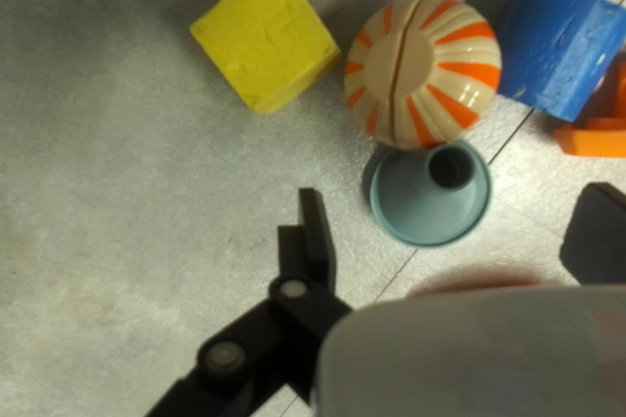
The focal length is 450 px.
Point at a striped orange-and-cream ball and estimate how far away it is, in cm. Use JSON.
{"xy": [423, 66], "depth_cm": 14.4}
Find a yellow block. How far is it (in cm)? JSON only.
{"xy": [263, 37], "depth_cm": 15.9}
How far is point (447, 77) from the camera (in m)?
0.144
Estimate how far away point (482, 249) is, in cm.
22.3
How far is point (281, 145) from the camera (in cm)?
20.4
